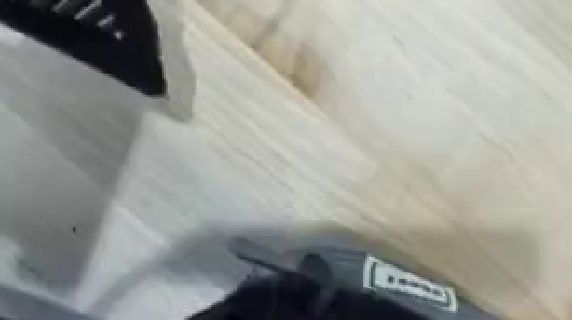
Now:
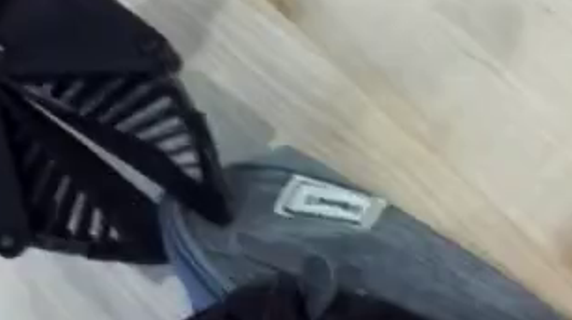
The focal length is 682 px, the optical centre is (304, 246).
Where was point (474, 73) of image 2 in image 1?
[488, 155]
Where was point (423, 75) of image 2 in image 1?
[443, 156]
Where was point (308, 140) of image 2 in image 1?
[336, 221]
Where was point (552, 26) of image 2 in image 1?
[554, 113]
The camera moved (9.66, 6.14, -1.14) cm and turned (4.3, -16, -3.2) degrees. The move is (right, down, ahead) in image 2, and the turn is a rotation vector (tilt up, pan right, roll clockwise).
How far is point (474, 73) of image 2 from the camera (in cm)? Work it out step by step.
Match in image 1: (488, 155)
Lens distortion: small
With the camera's turn undone = (488, 155) rotated by (-4.3, 16, 3.2) degrees = (717, 216)
Shift in x = 717 - 474 = 243 px
Pixels from centre = 717 - 304 = 413 px
Depth = (focal length · move right - pixels from centre · move ahead) / shift = (682 · 9.66 - 413 · (-1.14)) / 243 = (6588.12 - (-470.82)) / 243 = 7058.94 / 243 = 29.0 cm
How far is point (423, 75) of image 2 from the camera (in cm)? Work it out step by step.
Match in image 1: (443, 156)
Lens distortion: small
With the camera's turn undone = (443, 156) rotated by (-4.3, 16, 3.2) degrees = (662, 216)
Shift in x = 662 - 423 = 239 px
Pixels from centre = 662 - 304 = 358 px
Depth = (focal length · move right - pixels from centre · move ahead) / shift = (682 · 9.66 - 358 · (-1.14)) / 239 = (6588.12 - (-408.12)) / 239 = 6996.24 / 239 = 29.3 cm
